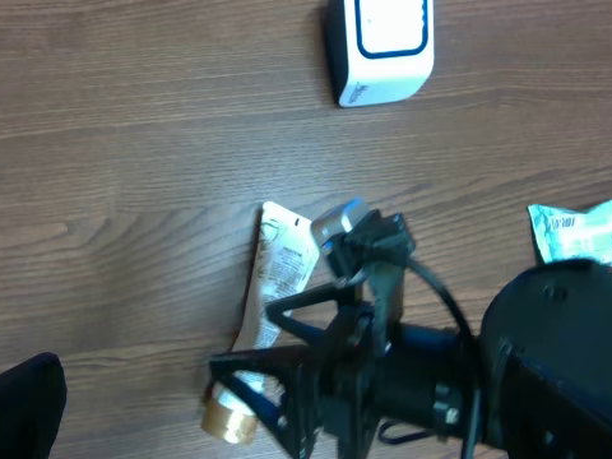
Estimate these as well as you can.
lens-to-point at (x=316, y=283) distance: 0.42 m
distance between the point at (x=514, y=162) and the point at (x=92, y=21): 0.48 m
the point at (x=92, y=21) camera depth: 0.40 m
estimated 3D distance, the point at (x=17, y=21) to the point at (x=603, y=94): 0.66 m
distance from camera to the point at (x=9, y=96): 0.37 m
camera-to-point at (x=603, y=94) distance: 0.53 m
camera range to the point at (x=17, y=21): 0.38 m
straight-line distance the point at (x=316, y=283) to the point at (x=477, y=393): 0.23 m
